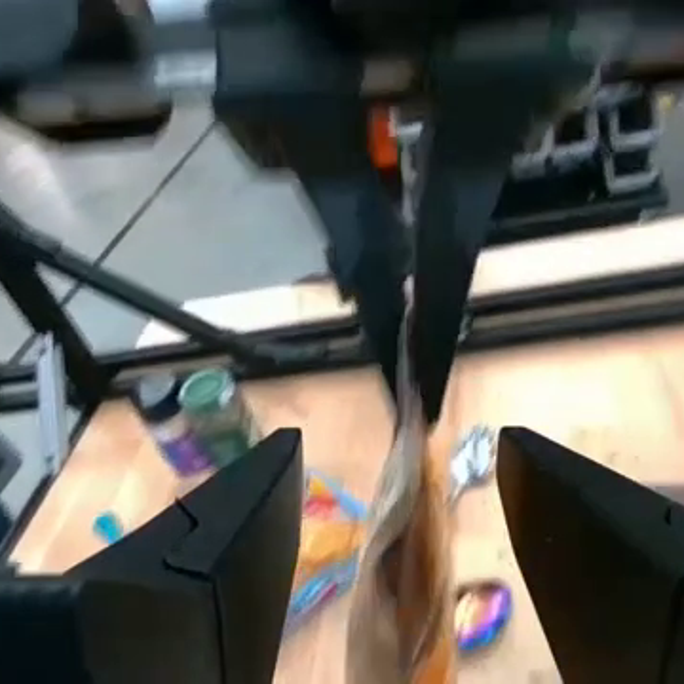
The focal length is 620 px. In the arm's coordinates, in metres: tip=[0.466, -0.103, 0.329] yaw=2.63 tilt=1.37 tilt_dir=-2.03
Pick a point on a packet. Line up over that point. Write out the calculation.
Packet: pixel (401, 618)
Going straight down, the gripper lands at: (408, 486)
Error right in the image ≈ -0.006 m
Error up in the image ≈ -0.015 m
Image right, in the arm's axes = (cos(yaw), sin(yaw)) = (cos(2.63), sin(2.63)) = (-0.872, 0.490)
Image up, in the arm's axes = (-sin(yaw), cos(yaw)) = (-0.490, -0.872)
Move = error right · image right + error up · image up = -0.006 · (-0.872, 0.490) + (-0.015) · (-0.490, -0.872) = (0.013, 0.010) m
New position = tip + move = (0.466, -0.103) + (0.013, 0.010) = (0.479, -0.093) m
Distance to move = √(0.013² + 0.010²) = 0.016 m
Lined up already (within 0.02 m)? 0.016 < 0.02, so yes
